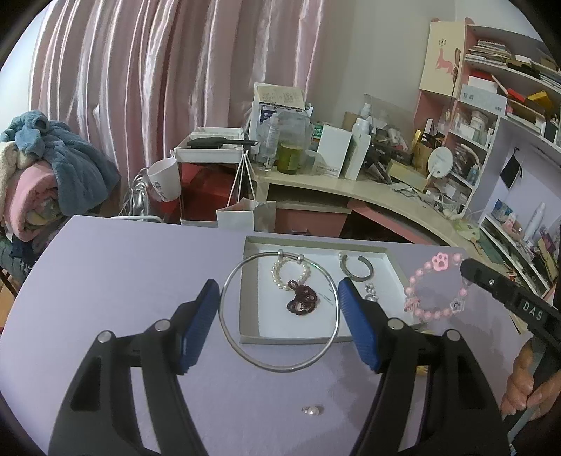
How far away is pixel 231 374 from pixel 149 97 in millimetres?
980

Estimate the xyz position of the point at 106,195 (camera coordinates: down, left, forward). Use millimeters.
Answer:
(-162, 835, 779)

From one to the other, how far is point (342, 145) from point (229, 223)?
0.485m

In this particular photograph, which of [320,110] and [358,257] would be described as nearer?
[358,257]

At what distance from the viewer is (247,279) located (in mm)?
324

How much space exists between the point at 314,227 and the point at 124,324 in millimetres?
732

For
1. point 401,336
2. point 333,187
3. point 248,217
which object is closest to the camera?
point 401,336

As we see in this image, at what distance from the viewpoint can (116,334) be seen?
200 mm

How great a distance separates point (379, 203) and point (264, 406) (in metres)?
0.721

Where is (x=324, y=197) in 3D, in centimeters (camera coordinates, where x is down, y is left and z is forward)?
(-12.4, -17.4, 82.6)

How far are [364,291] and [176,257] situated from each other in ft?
1.076

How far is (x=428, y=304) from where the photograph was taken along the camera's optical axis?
1.102 feet

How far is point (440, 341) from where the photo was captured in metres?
0.060

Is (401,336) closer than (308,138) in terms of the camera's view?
Yes

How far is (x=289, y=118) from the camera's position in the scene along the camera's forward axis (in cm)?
66.9

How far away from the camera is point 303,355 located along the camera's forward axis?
0.794 feet

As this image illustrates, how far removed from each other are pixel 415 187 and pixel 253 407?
3.544 feet

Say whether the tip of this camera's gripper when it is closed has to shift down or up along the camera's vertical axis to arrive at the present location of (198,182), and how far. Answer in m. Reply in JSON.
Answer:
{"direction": "up", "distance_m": 0.192}

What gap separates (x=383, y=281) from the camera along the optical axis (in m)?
0.371

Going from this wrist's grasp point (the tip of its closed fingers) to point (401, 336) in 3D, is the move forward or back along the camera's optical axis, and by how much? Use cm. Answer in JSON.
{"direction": "back", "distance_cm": 6.6}

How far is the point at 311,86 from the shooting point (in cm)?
78.3

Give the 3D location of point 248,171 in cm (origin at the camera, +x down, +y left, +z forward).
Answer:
(-17.1, 9.1, 61.3)

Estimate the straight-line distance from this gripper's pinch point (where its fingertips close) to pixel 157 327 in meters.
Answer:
0.078

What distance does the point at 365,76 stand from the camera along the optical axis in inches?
32.88

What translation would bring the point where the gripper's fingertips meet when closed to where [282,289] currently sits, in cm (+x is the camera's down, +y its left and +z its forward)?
(5.8, -0.5, 19.4)

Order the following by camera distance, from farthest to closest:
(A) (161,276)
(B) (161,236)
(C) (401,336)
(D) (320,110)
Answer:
(D) (320,110)
(B) (161,236)
(A) (161,276)
(C) (401,336)

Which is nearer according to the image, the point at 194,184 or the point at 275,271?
the point at 275,271
